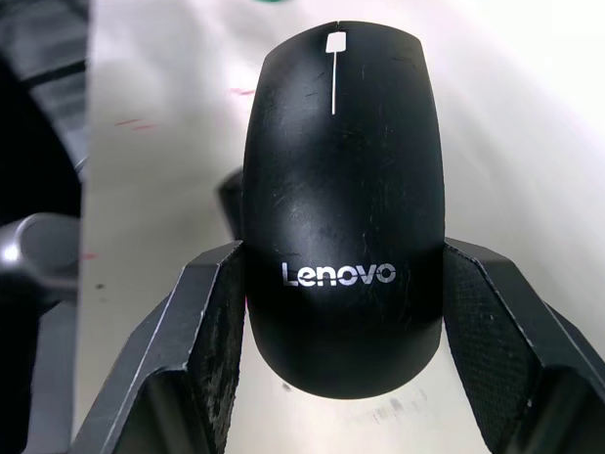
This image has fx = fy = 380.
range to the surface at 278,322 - 8.8 cm
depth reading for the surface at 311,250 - 8.4 cm
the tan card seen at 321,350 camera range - Can't see any tan card
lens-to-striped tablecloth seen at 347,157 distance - Striped tablecloth not visible
